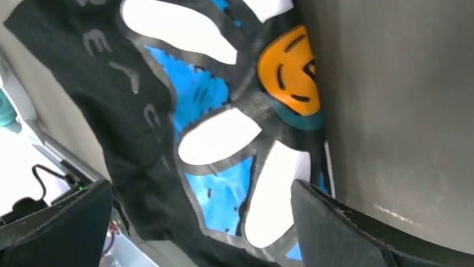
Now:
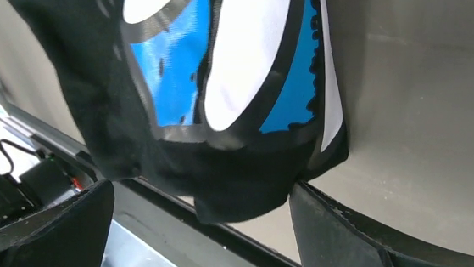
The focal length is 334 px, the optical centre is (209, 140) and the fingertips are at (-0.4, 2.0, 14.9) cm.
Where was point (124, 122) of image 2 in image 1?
[163, 203]
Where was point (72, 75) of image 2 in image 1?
[116, 154]
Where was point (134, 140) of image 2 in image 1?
[168, 215]
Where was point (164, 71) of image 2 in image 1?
[211, 196]
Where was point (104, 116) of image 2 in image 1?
[143, 191]
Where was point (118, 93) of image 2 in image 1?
[160, 181]
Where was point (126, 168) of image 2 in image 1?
[159, 234]
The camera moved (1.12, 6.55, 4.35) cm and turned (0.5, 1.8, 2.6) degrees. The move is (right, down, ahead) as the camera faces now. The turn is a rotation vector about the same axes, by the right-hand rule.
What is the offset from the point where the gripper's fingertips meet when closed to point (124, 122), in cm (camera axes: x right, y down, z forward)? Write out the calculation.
Same point in image 1: (163, 203)
Lens distortion: small
With the camera's turn undone = (163, 203) rotated by (-0.5, -1.8, -2.6) degrees = (155, 209)
Parallax in y = 209 - 122 = 87 px
Pixels from centre = 209 - 140 = 69 px
Depth = (focal length * move down - pixels from centre * move ahead) / parallax = (334 * 6.55 - 69 * 4.35) / 87 = (2187.7 - 300.15) / 87 = 1887.55 / 87 = 21.7 cm
Right of the camera = (x - centre x) * depth / focal length = (124 - 209) * 21.7 / 334 = -5.5 cm
Down from the camera = (y - centre y) * depth / focal length = (122 - 140) * 21.7 / 334 = -1.2 cm
From the fingertips = (right, down, depth) - fingertips = (-5.5, -1.2, 21.7) - (-0.4, 2.0, 14.9) = (-5.1, -3.2, 6.8) cm
Is that point where the fingertips would close? no
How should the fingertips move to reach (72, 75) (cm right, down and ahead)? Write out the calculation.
Same point in image 1: (116, 154)
Lens distortion: small
With the camera's turn undone = (116, 154) rotated by (-0.5, -1.8, -2.6) degrees = (105, 162)
Parallax in y = 162 - 75 = 87 px
Pixels from centre = 162 - 140 = 22 px
Depth = (focal length * move down - pixels from centre * move ahead) / parallax = (334 * 6.55 - 22 * 4.35) / 87 = (2187.7 - 95.7) / 87 = 2092 / 87 = 24.0 cm
Right of the camera = (x - centre x) * depth / focal length = (72 - 209) * 24.0 / 334 = -9.8 cm
Down from the camera = (y - centre y) * depth / focal length = (75 - 140) * 24.0 / 334 = -4.7 cm
From the fingertips = (right, down, depth) - fingertips = (-9.8, -4.7, 24.0) - (-0.4, 2.0, 14.9) = (-9.4, -6.7, 9.1) cm
Is that point where the fingertips would close? no
